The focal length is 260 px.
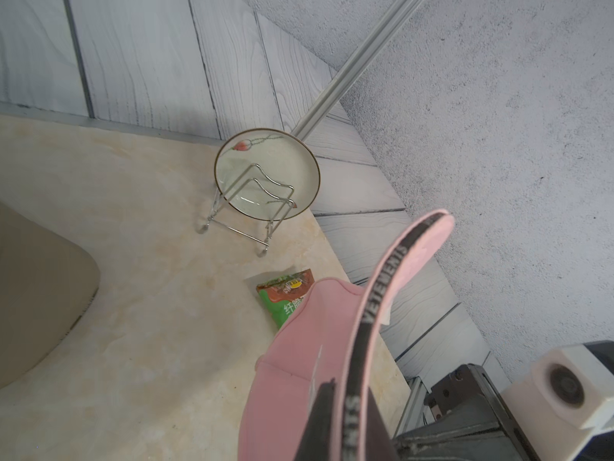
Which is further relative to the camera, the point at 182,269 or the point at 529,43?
the point at 529,43

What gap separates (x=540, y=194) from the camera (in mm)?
461

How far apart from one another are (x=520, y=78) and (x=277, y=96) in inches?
19.16

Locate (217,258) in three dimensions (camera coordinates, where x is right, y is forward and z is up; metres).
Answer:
(-0.147, 0.453, -0.047)

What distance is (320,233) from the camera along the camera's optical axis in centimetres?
69.5

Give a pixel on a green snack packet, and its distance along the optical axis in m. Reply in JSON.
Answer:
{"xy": [284, 297], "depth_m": 0.451}

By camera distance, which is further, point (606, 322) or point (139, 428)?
point (606, 322)

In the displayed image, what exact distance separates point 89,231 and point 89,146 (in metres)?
0.13

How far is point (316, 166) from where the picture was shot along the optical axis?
1.458 ft

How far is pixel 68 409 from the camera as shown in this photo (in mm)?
265

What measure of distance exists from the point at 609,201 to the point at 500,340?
0.33m

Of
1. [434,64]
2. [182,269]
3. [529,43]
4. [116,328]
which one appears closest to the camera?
[116,328]

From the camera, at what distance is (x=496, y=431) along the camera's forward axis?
5.93 inches

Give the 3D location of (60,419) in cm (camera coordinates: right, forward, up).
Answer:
(-22.7, 25.9, -16.4)

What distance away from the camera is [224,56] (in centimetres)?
47.0

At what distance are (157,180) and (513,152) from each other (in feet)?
2.16

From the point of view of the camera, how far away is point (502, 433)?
5.84 inches

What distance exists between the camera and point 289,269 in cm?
54.9

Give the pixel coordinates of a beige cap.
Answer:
(11, 299)

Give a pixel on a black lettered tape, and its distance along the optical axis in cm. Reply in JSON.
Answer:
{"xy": [382, 287], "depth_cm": 7.1}
